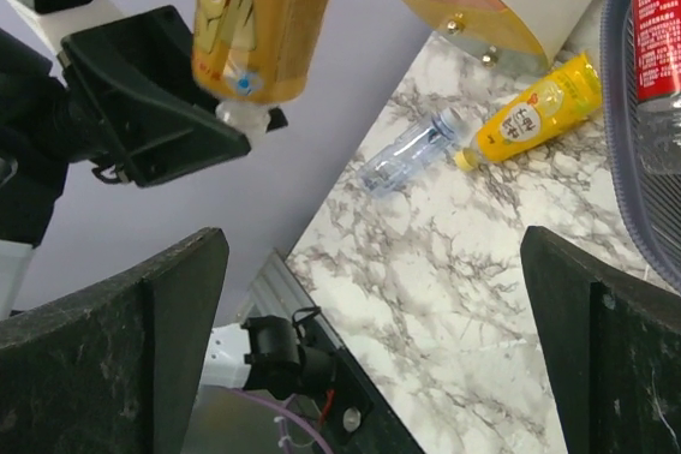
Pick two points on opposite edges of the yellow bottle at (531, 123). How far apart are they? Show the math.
Actual size: about 6.1 cm
Edge pixels: (514, 100), (544, 141)
Size in the image = sqrt((544 - 514)^2 + (141 - 100)^2) = 51 px
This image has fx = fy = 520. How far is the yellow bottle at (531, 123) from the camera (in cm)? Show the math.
Depth = focal length * actual size / size in the image = 520 * 6.1 / 51 = 62.2 cm
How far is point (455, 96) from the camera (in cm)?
80.2
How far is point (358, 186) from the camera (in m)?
0.870
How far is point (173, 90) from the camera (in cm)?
34.9
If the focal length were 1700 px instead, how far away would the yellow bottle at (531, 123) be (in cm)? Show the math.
Depth = focal length * actual size / size in the image = 1700 * 6.1 / 51 = 203.3 cm
